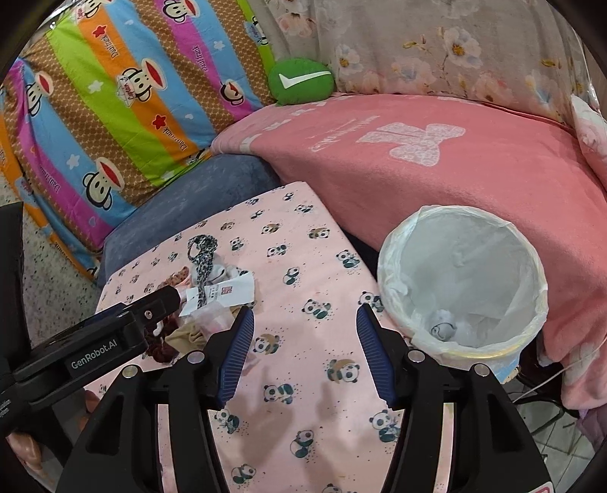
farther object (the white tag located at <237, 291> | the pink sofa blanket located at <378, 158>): The pink sofa blanket
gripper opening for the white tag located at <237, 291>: 69mm
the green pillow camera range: 967mm
